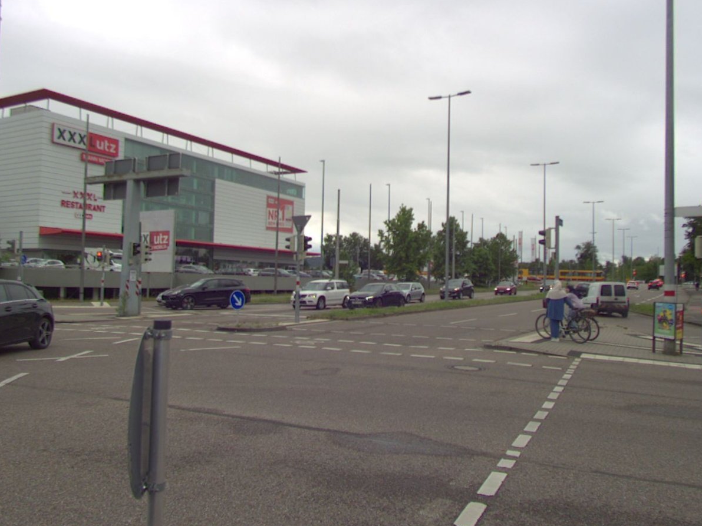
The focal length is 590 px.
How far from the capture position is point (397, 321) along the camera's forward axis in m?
24.0

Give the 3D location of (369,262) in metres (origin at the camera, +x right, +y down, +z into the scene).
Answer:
(1.93, -0.07, 62.39)

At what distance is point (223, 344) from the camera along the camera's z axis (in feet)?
48.2

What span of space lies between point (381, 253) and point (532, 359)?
5908 centimetres

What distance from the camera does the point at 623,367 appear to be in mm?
12252

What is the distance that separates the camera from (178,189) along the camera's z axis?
24.2 metres

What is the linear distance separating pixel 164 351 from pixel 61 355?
1.99m

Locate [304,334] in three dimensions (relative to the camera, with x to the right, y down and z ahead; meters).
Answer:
(-1.44, 2.14, 18.21)

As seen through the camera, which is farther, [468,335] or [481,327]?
[481,327]

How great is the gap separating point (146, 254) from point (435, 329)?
502 inches

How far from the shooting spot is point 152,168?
24.9 meters

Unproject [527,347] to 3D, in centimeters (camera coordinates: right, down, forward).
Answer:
(442, 204, 1481)

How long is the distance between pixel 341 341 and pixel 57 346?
702 centimetres

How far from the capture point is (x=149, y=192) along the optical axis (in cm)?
2484

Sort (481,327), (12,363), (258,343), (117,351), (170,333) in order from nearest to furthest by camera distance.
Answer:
(12,363), (117,351), (258,343), (170,333), (481,327)

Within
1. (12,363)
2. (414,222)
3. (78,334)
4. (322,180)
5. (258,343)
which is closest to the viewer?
(12,363)

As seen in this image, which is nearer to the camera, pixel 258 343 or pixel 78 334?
pixel 258 343

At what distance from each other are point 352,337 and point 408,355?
14.8 ft

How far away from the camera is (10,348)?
1230cm

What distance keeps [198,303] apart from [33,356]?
62.3 ft

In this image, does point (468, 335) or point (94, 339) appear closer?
point (94, 339)

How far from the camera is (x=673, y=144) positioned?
1481 cm

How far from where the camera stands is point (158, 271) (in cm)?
4045
